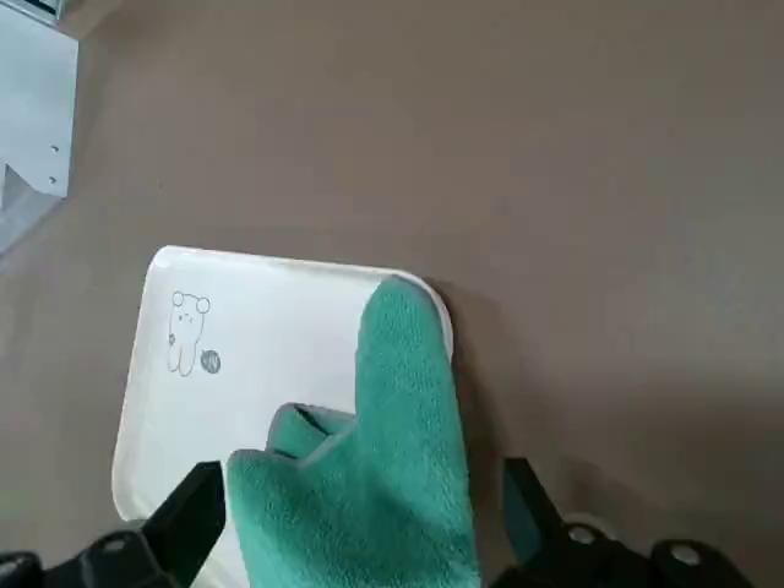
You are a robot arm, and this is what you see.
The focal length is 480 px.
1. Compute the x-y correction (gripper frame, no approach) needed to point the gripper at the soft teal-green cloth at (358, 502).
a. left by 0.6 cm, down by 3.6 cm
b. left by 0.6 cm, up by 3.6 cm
a
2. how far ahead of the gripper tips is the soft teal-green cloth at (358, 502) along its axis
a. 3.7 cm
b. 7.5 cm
a
